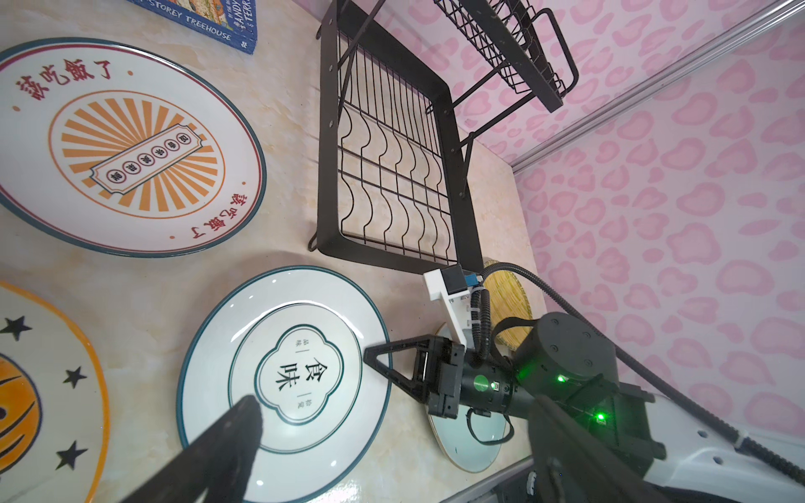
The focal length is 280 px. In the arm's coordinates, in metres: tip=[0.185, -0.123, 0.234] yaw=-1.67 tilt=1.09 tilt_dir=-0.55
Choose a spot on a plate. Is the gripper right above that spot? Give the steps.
Plate: at (283, 338)
Where the gripper would land: (222, 406)
Error right in the picture ~ 0.041 m
Error up in the picture ~ 0.058 m
Picture right, in the arm's axes = (cos(yaw), sin(yaw)) = (cos(-1.67), sin(-1.67)) = (-0.099, -0.995)
Picture up, in the arm's axes = (-sin(yaw), cos(yaw)) = (0.995, -0.099)
Move = error right * picture right + error up * picture up = 0.041 * (-0.099, -0.995) + 0.058 * (0.995, -0.099) = (0.054, -0.047) m
New position = tip + move = (0.185, -0.123) + (0.054, -0.047) = (0.239, -0.170) m
Length of the move = sqrt(0.054**2 + (-0.047)**2) = 0.072 m
Lined up (within 0.02 m)? 0.072 >= 0.02, so no
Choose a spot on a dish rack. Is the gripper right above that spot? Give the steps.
Dish rack: at (395, 200)
Where the gripper would land: (222, 406)
Error right in the picture ~ 0.197 m
Error up in the picture ~ 0.292 m
Picture right, in the arm's axes = (cos(yaw), sin(yaw)) = (cos(-1.67), sin(-1.67)) = (-0.099, -0.995)
Picture up, in the arm's axes = (-sin(yaw), cos(yaw)) = (0.995, -0.099)
Move = error right * picture right + error up * picture up = 0.197 * (-0.099, -0.995) + 0.292 * (0.995, -0.099) = (0.271, -0.225) m
New position = tip + move = (0.185, -0.123) + (0.271, -0.225) = (0.456, -0.348) m
Length of the move = sqrt(0.271**2 + (-0.225)**2) = 0.352 m
Lined up (within 0.02 m)? 0.352 >= 0.02, so no
